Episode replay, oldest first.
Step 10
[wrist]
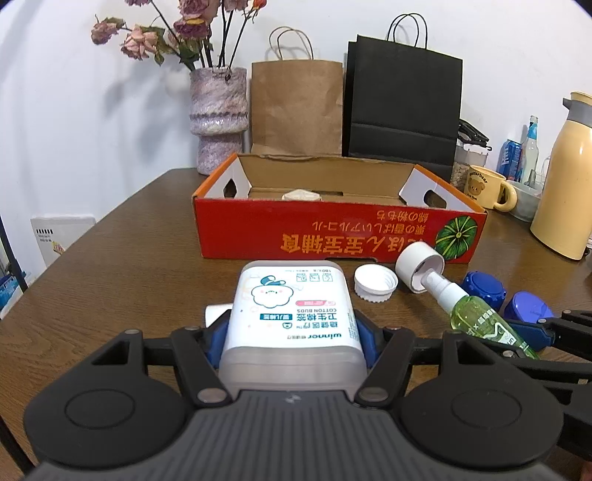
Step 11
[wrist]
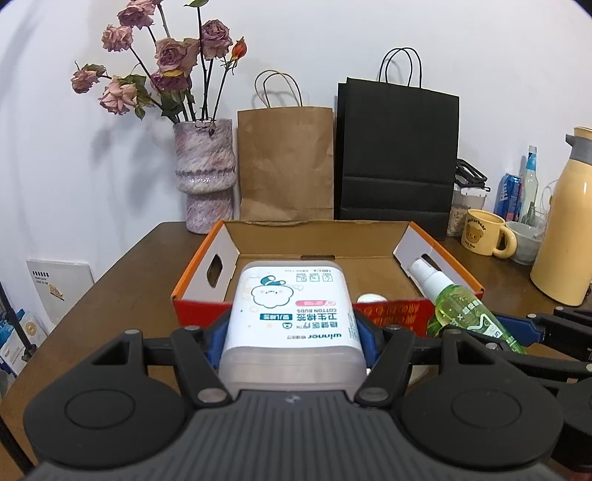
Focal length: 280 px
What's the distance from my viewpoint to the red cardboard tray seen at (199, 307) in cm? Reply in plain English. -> Maybe 24.5 centimeters.
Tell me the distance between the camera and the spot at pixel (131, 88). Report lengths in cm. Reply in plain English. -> Maybe 37.6 centimeters.
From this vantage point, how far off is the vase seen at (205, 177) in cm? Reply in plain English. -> I'd say 52.1 centimeters.
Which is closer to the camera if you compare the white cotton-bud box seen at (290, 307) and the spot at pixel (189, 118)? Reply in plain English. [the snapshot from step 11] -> The white cotton-bud box seen at (290, 307), by the look of it.
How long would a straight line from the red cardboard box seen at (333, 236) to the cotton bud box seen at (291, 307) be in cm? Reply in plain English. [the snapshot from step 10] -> It's about 16.3 centimeters.
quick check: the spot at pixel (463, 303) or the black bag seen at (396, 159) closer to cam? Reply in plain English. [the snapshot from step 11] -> The spot at pixel (463, 303), it seems.
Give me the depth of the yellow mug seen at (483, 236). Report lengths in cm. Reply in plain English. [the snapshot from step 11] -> Roughly 49.0 centimeters.
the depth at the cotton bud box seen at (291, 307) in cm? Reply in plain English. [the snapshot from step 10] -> It's about 12.8 centimeters away.
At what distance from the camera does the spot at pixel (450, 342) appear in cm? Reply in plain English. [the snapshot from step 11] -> It's 8.4 centimeters away.
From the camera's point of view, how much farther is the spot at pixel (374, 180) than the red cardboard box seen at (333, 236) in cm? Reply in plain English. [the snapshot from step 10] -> by 20.1 centimeters
